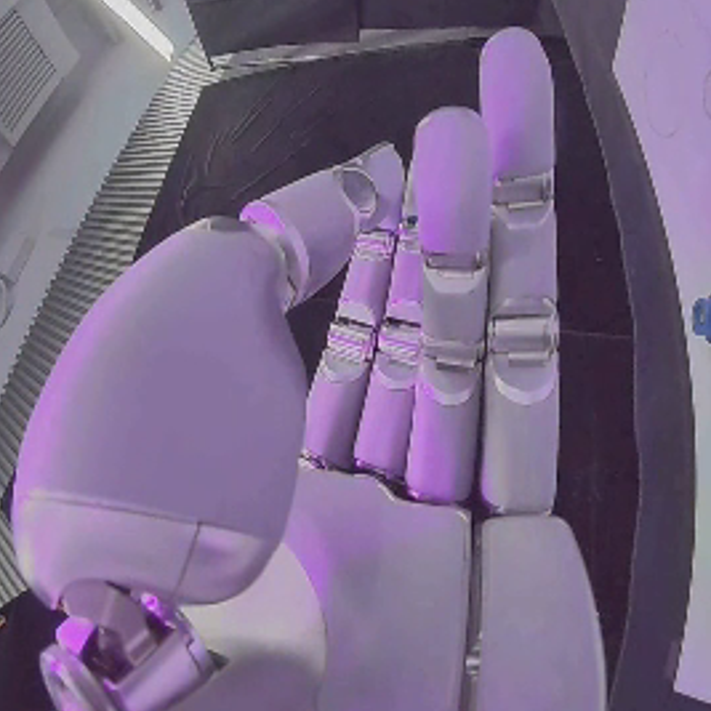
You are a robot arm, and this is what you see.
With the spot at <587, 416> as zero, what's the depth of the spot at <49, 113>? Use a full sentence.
Behind the spot at <587, 416>, at a greater camera distance, sits the spot at <49, 113>, by 513 millimetres.
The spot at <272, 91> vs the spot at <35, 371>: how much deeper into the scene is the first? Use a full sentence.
With the spot at <35, 371> set to zero depth, the spot at <272, 91> sits at 215 millimetres.
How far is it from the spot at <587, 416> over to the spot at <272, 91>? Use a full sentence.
The Euclidean distance from the spot at <587, 416> to the spot at <272, 91> measures 1163 millimetres.
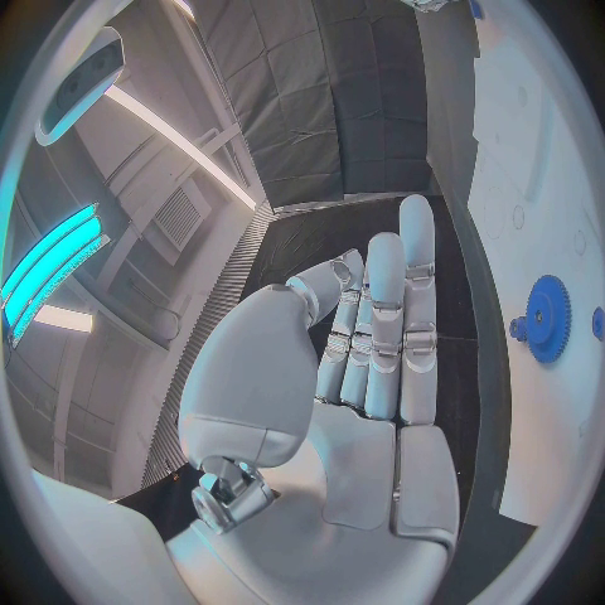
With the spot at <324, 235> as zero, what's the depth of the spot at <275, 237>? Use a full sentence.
Behind the spot at <324, 235>, at a greater camera distance, sits the spot at <275, 237>, by 198 millimetres.
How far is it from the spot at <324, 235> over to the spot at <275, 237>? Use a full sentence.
The Euclidean distance from the spot at <324, 235> to the spot at <275, 237> measures 406 millimetres.
